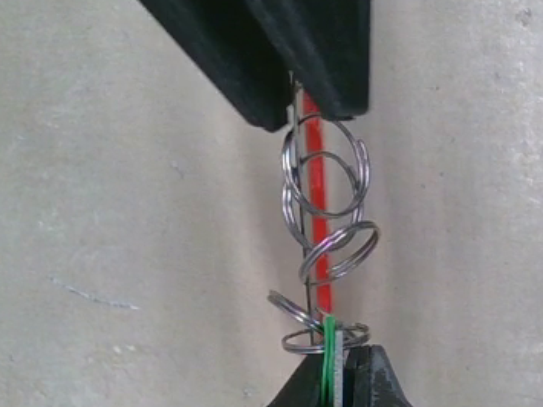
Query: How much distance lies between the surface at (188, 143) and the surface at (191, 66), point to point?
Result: 1.2 inches
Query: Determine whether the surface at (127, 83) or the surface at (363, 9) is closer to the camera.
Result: The surface at (363, 9), I think.
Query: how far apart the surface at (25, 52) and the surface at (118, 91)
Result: It's about 1.5 inches.
